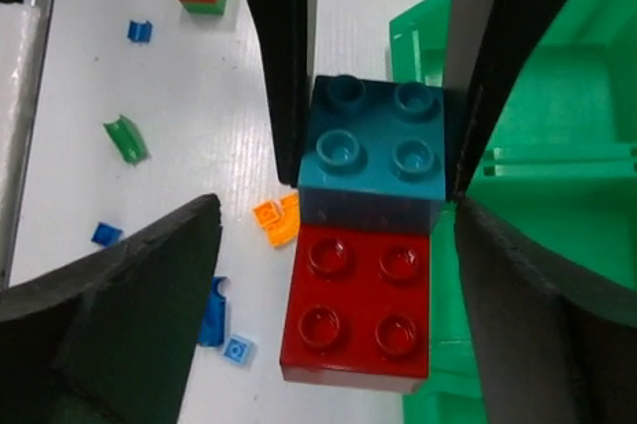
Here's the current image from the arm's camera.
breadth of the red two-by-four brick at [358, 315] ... 3.0 centimetres
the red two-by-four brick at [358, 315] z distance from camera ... 11.7 centimetres
